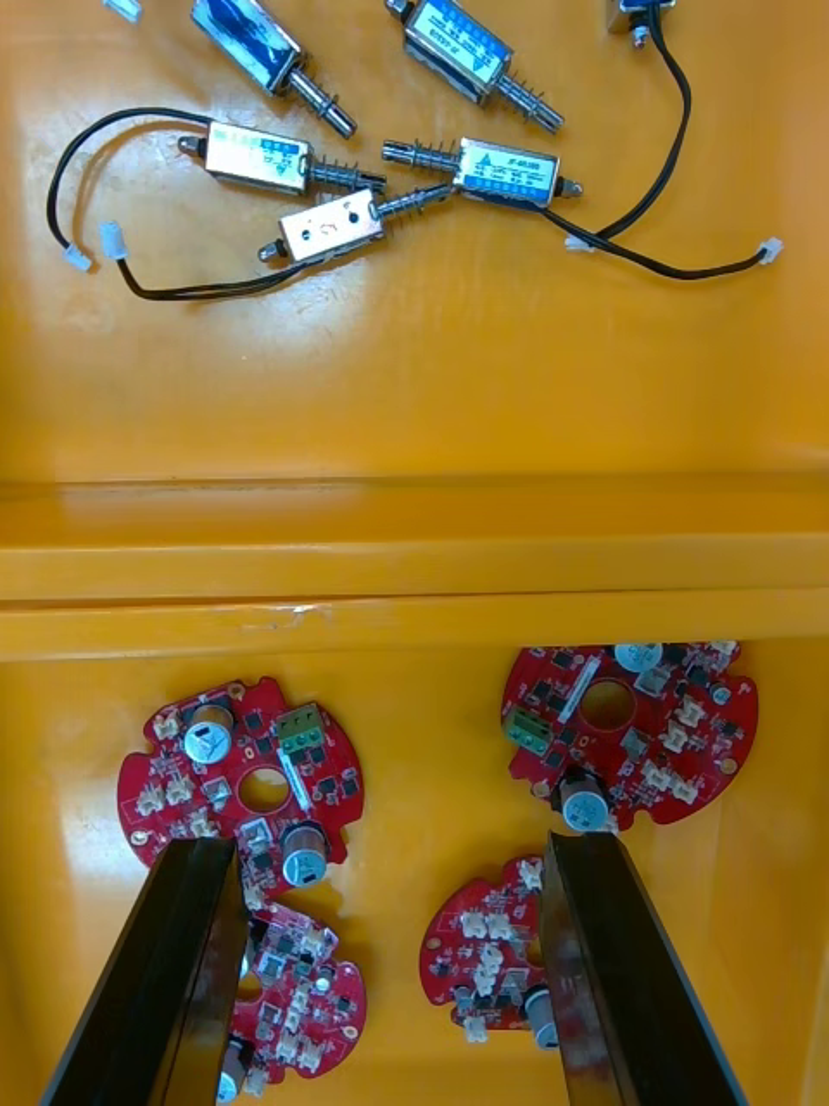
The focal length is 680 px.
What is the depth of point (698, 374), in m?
0.23
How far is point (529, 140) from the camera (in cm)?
20.9
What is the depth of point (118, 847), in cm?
27.5
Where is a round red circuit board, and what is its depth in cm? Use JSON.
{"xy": [479, 951], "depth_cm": 27.2}
